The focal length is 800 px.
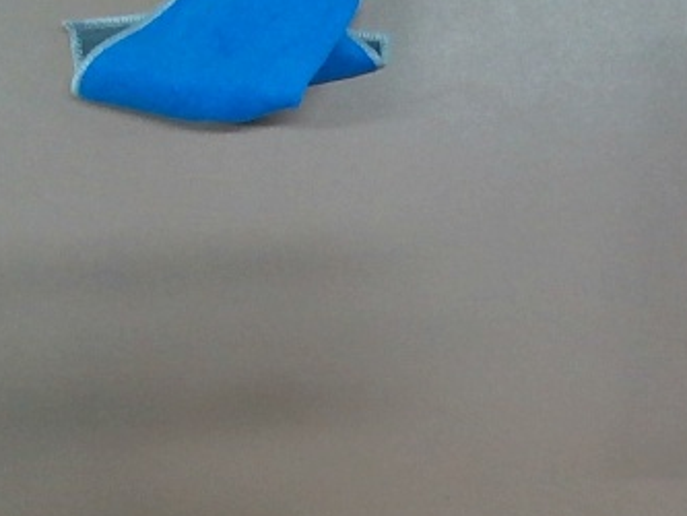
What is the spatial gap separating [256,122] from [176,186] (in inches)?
2.98

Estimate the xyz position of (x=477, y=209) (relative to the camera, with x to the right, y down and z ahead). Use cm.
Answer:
(9.9, -3.5, 59.1)

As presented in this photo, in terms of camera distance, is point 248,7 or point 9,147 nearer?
point 248,7

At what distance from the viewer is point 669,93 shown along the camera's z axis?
570 millimetres

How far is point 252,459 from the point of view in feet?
2.071

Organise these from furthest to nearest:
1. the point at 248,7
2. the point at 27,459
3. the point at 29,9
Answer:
the point at 27,459, the point at 29,9, the point at 248,7

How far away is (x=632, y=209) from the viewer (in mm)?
584

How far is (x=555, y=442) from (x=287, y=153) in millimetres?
304

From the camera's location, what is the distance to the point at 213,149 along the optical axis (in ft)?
1.958

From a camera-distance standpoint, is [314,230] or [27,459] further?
[27,459]

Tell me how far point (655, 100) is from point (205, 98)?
31.3cm

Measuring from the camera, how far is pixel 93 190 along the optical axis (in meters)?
0.606

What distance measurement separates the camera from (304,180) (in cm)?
59.6

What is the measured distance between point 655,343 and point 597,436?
3.38 inches

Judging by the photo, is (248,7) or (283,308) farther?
(283,308)

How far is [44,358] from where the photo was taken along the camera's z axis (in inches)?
24.72

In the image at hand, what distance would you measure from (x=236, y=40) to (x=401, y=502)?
0.368m

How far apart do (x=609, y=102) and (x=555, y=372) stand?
20.3 cm

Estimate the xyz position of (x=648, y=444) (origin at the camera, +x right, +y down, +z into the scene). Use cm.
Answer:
(24.4, 14.8, 61.1)

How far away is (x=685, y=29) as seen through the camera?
1.846 ft

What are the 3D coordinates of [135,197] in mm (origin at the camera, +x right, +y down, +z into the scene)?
(-152, -43, 605)

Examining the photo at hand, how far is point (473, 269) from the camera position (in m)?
0.598

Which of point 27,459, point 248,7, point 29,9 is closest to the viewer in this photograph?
point 248,7
